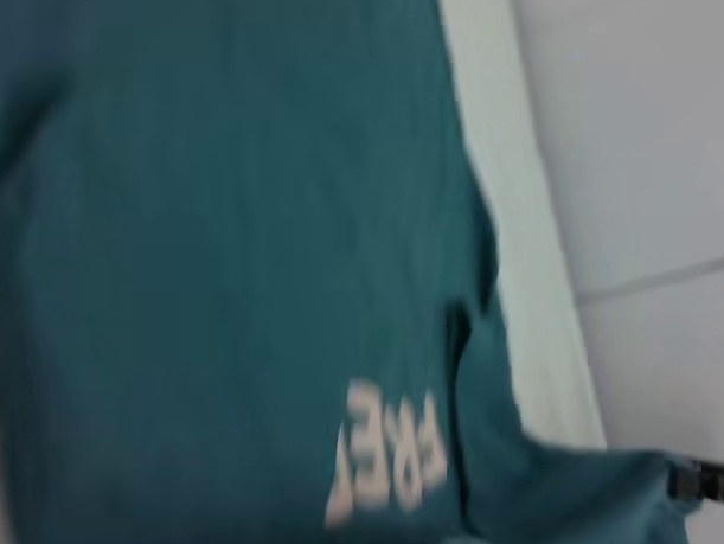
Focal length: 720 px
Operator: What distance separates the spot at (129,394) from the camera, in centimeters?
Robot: The spot at (129,394) sits about 22.2 centimeters away.
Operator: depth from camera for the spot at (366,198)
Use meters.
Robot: Somewhere near 0.409 meters.
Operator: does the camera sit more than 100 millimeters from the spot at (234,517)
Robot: Yes
